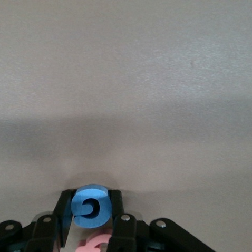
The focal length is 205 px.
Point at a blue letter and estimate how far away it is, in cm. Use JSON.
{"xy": [89, 207], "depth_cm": 14.7}
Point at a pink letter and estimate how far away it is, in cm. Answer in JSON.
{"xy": [93, 245], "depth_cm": 15.4}
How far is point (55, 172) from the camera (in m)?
0.16
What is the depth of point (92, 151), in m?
0.15
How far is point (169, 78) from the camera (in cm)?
14.7
